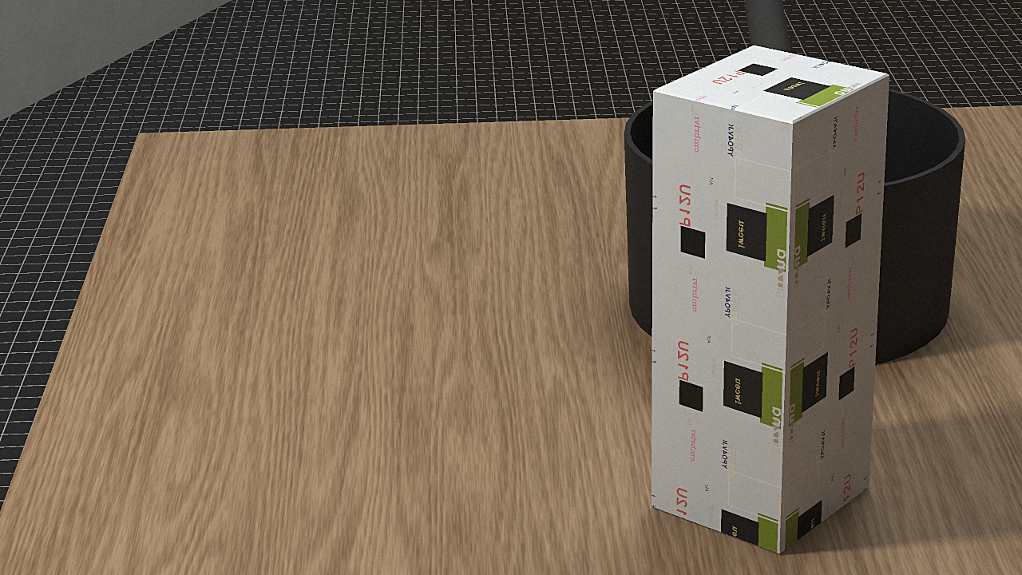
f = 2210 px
Q1. Tell me if the box seen at 765,291 would slide into a 5.9 cm opening without touching the sides. True or false?
A1. False

Q2. The box seen at 765,291 — how long is it in centimetres?
A2. 20.6

Q3. Tell me the distance between the camera and the box seen at 765,291. In centimetres, please.
A3. 87.5

